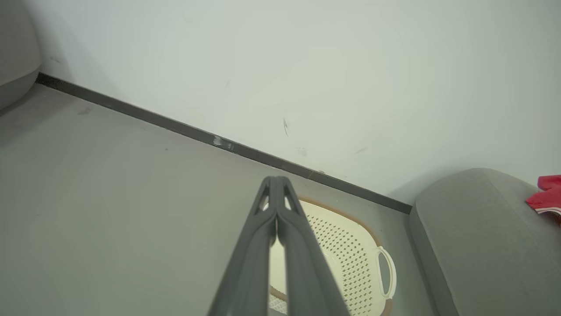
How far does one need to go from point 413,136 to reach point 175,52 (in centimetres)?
70.8

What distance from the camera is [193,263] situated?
18.26 inches

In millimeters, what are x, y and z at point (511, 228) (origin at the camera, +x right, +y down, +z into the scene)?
(511, 167, 450)

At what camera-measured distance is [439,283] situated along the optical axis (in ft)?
1.839

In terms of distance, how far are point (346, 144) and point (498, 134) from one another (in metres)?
0.423

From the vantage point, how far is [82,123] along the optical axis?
2.022ft

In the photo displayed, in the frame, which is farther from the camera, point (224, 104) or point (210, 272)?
point (224, 104)

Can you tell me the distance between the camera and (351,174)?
75.6 centimetres

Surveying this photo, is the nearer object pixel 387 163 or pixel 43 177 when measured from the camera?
pixel 43 177

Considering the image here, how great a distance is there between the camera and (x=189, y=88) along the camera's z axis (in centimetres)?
62.5

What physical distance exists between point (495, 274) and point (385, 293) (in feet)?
0.833

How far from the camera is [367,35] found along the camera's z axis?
48.2cm

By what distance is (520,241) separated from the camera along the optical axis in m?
0.426

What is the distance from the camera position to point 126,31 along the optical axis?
540mm

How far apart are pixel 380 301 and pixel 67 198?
2.296ft

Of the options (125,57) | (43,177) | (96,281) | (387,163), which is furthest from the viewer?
(387,163)

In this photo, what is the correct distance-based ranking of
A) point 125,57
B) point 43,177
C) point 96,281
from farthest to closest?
point 125,57 > point 43,177 > point 96,281

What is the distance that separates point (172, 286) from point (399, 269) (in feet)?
2.041

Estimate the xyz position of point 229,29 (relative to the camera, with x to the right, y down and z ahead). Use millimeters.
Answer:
(-124, -295, 511)

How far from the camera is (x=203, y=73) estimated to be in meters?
0.592

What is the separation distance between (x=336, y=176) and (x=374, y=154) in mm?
154

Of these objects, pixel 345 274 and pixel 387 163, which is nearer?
pixel 345 274

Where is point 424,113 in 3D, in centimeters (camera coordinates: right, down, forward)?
(39.2, -10.8, 58.1)
